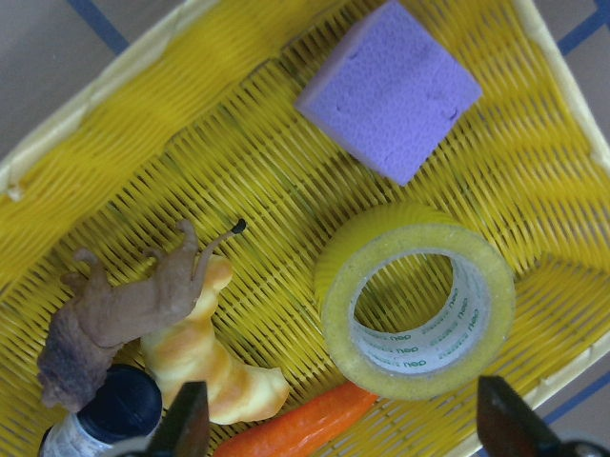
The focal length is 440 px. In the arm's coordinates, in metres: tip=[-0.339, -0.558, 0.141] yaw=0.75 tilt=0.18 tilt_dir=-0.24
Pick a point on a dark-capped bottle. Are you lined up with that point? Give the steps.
Dark-capped bottle: pixel (105, 409)
Going straight down, the gripper lands at: (305, 271)
Error right in the image ≈ -0.112 m
Error up in the image ≈ -0.051 m
Image right, in the arm's axes = (cos(yaw), sin(yaw)) = (cos(0.75), sin(0.75)) = (0.732, 0.682)
Image up, in the arm's axes = (-sin(yaw), cos(yaw)) = (-0.682, 0.732)
Move = error right × image right + error up × image up = -0.112 × (0.732, 0.682) + (-0.051) × (-0.682, 0.732) = (-0.047, -0.114) m
Target = tip + move = (-0.339, -0.558) + (-0.047, -0.114) = (-0.386, -0.672) m
Distance to move = √((-0.047)² + (-0.114)²) = 0.123 m
Lined up (within 0.02 m)? 0.123 ≥ 0.02, so no
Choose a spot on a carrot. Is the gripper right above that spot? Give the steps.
Carrot: pixel (305, 424)
Going straight down, the gripper lands at: (305, 271)
Error right in the image ≈ -0.004 m
Error up in the image ≈ -0.101 m
Image right, in the arm's axes = (cos(yaw), sin(yaw)) = (cos(0.75), sin(0.75)) = (0.732, 0.682)
Image up, in the arm's axes = (-sin(yaw), cos(yaw)) = (-0.682, 0.732)
Move = error right × image right + error up × image up = -0.004 × (0.732, 0.682) + (-0.101) × (-0.682, 0.732) = (0.066, -0.077) m
Target = tip + move = (-0.339, -0.558) + (0.066, -0.077) = (-0.273, -0.635) m
Distance to move = √(0.066² + (-0.077)²) = 0.101 m
Lined up (within 0.02 m)? 0.101 ≥ 0.02, so no
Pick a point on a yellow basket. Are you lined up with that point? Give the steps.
Yellow basket: pixel (144, 144)
Going straight down, the gripper lands at: (305, 271)
Error right in the image ≈ -0.087 m
Error up in the image ≈ 0.084 m
Image right, in the arm's axes = (cos(yaw), sin(yaw)) = (cos(0.75), sin(0.75)) = (0.732, 0.682)
Image up, in the arm's axes = (-sin(yaw), cos(yaw)) = (-0.682, 0.732)
Move = error right × image right + error up × image up = -0.087 × (0.732, 0.682) + 0.084 × (-0.682, 0.732) = (-0.121, 0.002) m
Target = tip + move = (-0.339, -0.558) + (-0.121, 0.002) = (-0.460, -0.556) m
Distance to move = √((-0.121)² + 0.002²) = 0.121 m
Lined up (within 0.02 m)? 0.121 ≥ 0.02, so no
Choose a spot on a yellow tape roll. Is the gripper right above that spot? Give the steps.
Yellow tape roll: pixel (409, 224)
Going straight down, the gripper lands at: (305, 271)
Error right in the image ≈ 0.049 m
Error up in the image ≈ 0.042 m
Image right, in the arm's axes = (cos(yaw), sin(yaw)) = (cos(0.75), sin(0.75)) = (0.732, 0.682)
Image up, in the arm's axes = (-sin(yaw), cos(yaw)) = (-0.682, 0.732)
Move = error right × image right + error up × image up = 0.049 × (0.732, 0.682) + 0.042 × (-0.682, 0.732) = (0.007, 0.064) m
Target = tip + move = (-0.339, -0.558) + (0.007, 0.064) = (-0.332, -0.494) m
Distance to move = √(0.007² + 0.064²) = 0.064 m
Lined up (within 0.02 m)? 0.064 ≥ 0.02, so no
